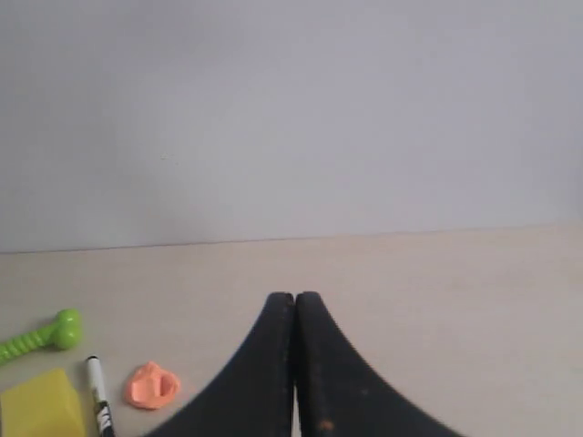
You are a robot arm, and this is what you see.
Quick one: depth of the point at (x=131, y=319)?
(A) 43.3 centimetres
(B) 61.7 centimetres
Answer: B
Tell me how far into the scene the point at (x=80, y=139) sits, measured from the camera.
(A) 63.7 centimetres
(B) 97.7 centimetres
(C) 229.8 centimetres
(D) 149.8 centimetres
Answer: A
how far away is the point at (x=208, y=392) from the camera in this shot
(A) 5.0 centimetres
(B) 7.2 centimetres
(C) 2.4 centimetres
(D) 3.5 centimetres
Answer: B
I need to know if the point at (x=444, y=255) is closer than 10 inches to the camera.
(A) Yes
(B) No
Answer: B
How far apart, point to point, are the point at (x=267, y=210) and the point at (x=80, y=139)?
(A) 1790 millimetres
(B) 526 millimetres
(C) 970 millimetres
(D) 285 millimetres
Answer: D
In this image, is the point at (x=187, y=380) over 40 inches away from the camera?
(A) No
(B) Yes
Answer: A
